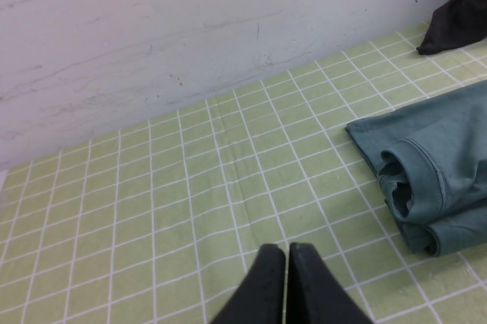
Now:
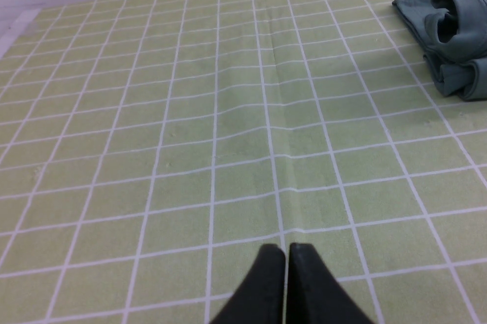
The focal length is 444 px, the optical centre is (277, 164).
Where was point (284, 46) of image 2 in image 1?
[253, 197]
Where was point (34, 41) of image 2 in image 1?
[8, 219]
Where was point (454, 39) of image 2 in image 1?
[411, 213]
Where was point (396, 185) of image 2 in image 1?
out of view
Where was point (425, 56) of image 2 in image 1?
[386, 200]
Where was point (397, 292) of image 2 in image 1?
out of view
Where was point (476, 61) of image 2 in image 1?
[434, 229]
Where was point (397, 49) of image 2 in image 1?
[359, 189]
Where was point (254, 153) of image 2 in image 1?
out of view
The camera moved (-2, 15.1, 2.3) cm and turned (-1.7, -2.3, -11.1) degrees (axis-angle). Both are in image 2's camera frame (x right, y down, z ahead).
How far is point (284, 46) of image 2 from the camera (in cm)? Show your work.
In image 1: (253, 197)
Lens distortion: small
With the camera's turn undone = (253, 197) rotated by (1.7, 2.3, 11.1) degrees = (266, 180)
Shift in y = 180 - 46 = 134 px
Pixels from centre = 180 - 164 = 16 px
Depth = (focal length · move down - pixels from centre · move ahead) / shift = (444 · 15.1 - 16 · 2.3) / 134 = (6704.4 - 36.8) / 134 = 6667.6 / 134 = 49.8 cm
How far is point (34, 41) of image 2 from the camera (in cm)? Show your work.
In image 1: (8, 219)
Lens distortion: small
With the camera's turn undone = (8, 219) rotated by (1.7, 2.3, 11.1) degrees = (28, 155)
Shift in y = 155 - 41 = 114 px
Pixels from centre = 155 - 164 = -9 px
Depth = (focal length · move down - pixels from centre · move ahead) / shift = (444 · 15.1 - (-9) · 2.3) / 114 = (6704.4 - (-20.7)) / 114 = 6725.1 / 114 = 59.0 cm
